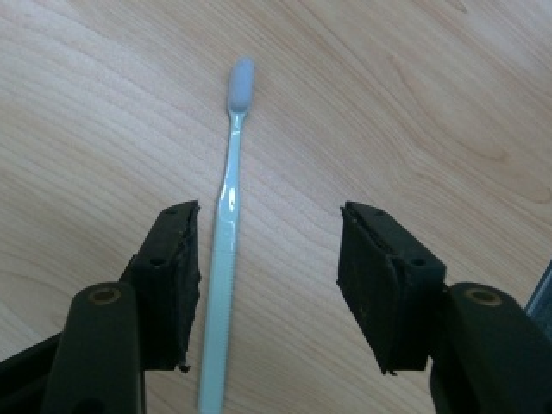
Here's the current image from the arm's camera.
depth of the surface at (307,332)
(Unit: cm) 21.1 cm
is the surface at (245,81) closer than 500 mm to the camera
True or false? true
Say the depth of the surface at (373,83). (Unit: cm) 22.6 cm
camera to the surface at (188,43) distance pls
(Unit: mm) 198 mm
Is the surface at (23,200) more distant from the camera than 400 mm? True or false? false
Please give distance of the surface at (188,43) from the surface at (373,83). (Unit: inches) 4.3 in
